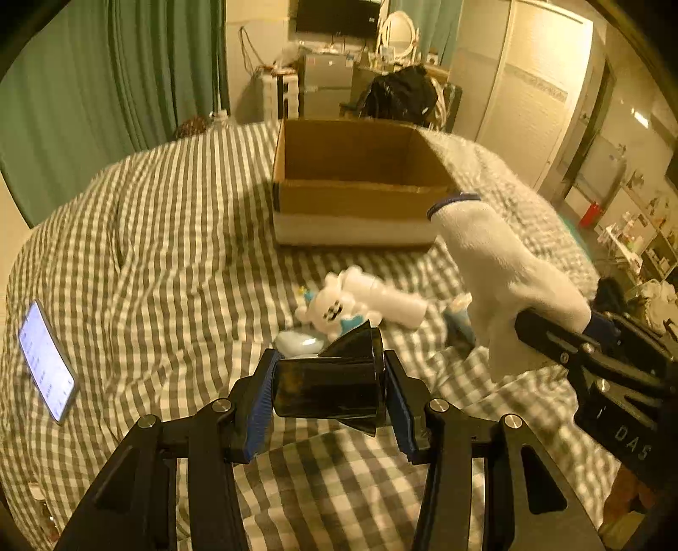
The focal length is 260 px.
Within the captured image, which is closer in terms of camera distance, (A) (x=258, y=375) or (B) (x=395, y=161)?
(A) (x=258, y=375)

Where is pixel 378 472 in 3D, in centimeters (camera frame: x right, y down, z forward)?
(3.0, 11.1, 12.9)

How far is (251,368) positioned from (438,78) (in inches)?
103.03

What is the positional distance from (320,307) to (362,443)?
124 mm

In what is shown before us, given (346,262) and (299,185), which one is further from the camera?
(346,262)

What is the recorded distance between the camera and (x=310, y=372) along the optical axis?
0.105 meters

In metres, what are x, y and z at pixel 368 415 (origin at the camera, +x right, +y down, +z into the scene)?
(0.016, 0.051, 0.098)

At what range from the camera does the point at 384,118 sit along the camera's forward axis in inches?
48.45

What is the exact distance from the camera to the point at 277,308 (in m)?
0.277

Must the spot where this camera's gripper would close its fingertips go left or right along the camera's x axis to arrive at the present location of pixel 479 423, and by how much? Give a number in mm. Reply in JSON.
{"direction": "right", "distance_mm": 50}

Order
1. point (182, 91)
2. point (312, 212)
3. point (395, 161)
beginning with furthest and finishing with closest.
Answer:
point (182, 91) > point (395, 161) > point (312, 212)

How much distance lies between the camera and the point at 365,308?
0.787 feet

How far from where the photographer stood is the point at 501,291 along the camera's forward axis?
12.7cm

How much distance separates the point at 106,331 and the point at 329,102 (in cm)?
211.3

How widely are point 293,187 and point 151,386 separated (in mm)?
252

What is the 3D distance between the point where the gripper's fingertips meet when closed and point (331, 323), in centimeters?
10.2

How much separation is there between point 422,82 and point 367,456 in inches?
64.15

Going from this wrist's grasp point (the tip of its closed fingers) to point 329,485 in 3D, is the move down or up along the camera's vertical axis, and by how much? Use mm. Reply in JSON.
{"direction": "down", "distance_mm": 81}

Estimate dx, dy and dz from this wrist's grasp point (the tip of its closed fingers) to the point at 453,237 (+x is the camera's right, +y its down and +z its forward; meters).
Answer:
(0.076, -0.067, 0.015)

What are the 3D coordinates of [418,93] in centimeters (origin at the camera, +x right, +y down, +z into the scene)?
(48.7, -107.6, 106.0)

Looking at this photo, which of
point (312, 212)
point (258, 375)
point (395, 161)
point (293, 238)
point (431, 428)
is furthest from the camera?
point (395, 161)

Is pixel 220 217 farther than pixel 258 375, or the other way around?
pixel 220 217

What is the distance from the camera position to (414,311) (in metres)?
0.255

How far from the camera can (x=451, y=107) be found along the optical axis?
1.920 meters

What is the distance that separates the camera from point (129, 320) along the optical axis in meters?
0.250

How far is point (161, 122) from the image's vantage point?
1.535 m

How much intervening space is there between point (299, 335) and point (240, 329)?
68mm
